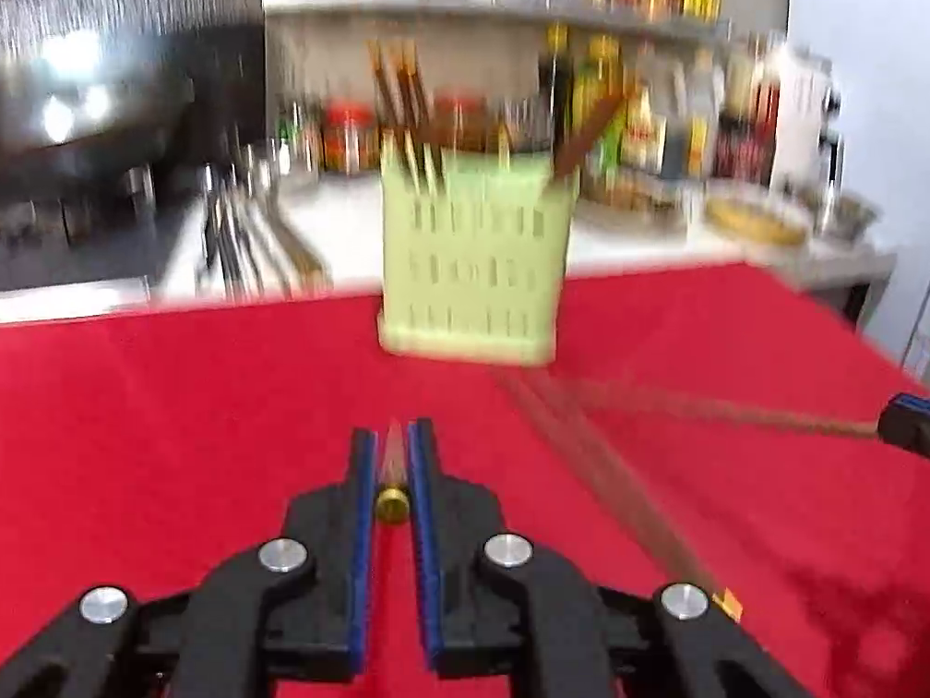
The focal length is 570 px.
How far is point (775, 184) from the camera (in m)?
0.828
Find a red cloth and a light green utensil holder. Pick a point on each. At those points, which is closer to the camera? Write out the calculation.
Red cloth: at (5, 470), depth ≈ 29.6 cm
Light green utensil holder: at (476, 249), depth ≈ 40.1 cm
Depths: 29.6 < 40.1
Closer to the camera: red cloth
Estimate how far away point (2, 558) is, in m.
0.238
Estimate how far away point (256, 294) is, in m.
0.514
